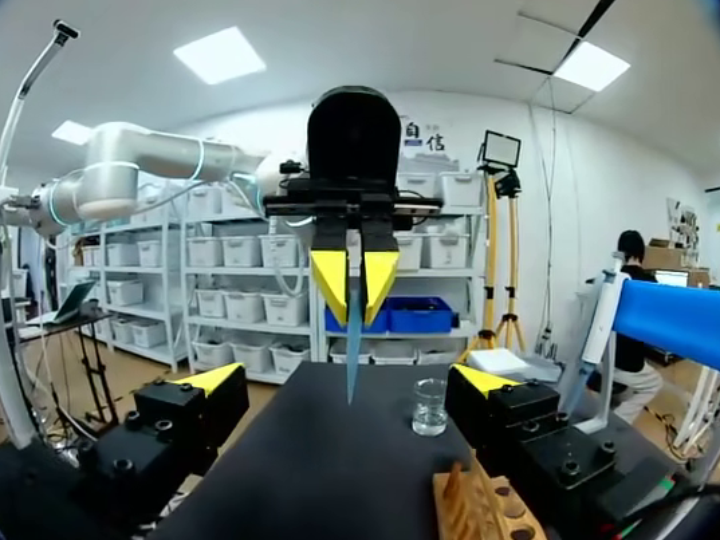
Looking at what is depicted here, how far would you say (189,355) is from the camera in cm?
207.5

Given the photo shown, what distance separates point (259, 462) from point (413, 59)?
2538 mm

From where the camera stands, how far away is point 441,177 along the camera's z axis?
1.800m

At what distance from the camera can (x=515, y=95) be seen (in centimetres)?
209.0

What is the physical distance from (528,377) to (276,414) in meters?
0.523

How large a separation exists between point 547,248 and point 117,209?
2859 mm

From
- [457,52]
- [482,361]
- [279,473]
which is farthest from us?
[457,52]

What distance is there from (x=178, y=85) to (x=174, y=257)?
5.501 feet

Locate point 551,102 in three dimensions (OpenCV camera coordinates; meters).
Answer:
(1.987, -1.700, 2.014)

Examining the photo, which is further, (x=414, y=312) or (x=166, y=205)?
(x=166, y=205)

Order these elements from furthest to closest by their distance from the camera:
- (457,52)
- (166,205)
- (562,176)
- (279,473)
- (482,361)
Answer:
1. (562,176)
2. (166,205)
3. (457,52)
4. (482,361)
5. (279,473)

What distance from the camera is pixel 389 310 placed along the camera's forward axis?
71.96 inches

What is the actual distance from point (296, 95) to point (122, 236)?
8.818 ft

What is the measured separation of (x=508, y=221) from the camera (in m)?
2.199

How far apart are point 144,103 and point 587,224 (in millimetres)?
4736

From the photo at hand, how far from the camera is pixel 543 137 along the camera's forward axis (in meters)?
2.162

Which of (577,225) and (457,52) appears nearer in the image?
(457,52)

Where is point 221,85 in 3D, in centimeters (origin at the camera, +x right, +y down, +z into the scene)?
(-125.9, -171.8, 197.4)

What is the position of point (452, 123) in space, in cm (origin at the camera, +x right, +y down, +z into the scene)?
(86.6, -134.4, 226.8)

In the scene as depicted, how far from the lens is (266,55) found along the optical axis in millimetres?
1676

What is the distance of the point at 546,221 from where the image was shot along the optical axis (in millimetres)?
2200

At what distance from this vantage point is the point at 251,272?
1.981m
